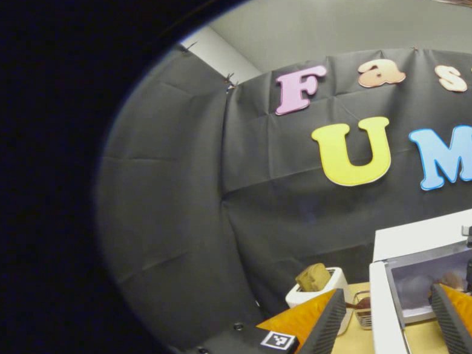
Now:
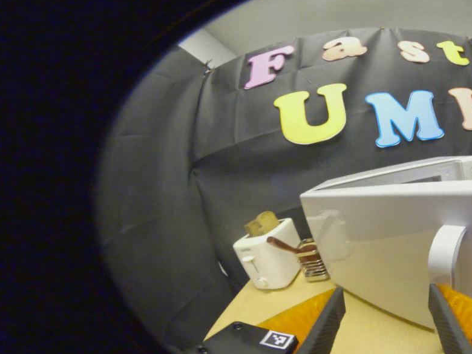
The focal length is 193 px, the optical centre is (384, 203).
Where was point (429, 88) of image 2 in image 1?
[469, 121]
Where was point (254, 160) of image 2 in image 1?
[292, 199]
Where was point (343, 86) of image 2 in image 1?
[385, 121]
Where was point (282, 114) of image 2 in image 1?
[321, 149]
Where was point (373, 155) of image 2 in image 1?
[418, 198]
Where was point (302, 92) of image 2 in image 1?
[342, 125]
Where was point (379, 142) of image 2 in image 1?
[424, 185]
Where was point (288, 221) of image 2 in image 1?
[339, 271]
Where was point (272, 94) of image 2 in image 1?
[308, 123]
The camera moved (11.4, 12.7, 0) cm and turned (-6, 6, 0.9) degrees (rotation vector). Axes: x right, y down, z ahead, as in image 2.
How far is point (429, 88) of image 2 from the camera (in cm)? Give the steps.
Same point in image 1: (469, 121)
Lens distortion: too large to triangulate
Depth by eye ~ 86.1 cm
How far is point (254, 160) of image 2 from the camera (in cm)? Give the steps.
Same point in image 1: (292, 199)
Lens distortion: too large to triangulate
Depth by eye ~ 69.0 cm
